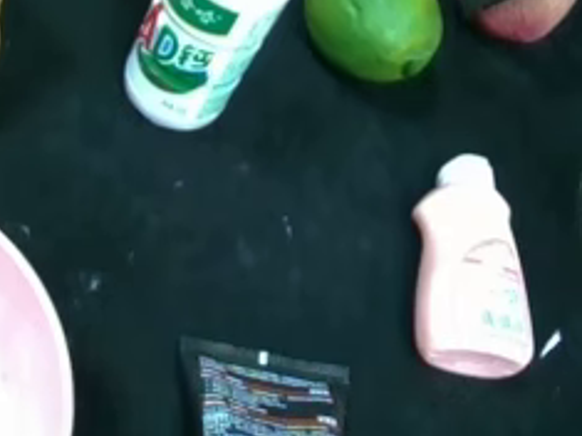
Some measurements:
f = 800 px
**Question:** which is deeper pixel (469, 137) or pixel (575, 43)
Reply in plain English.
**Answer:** Of the two, pixel (469, 137) and pixel (575, 43), the farther is pixel (575, 43).

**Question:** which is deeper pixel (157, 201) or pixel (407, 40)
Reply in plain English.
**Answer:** Of the two, pixel (157, 201) and pixel (407, 40), the farther is pixel (407, 40).

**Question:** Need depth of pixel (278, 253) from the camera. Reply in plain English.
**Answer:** Relative to the camera, pixel (278, 253) sits at a depth of 36.7 cm.

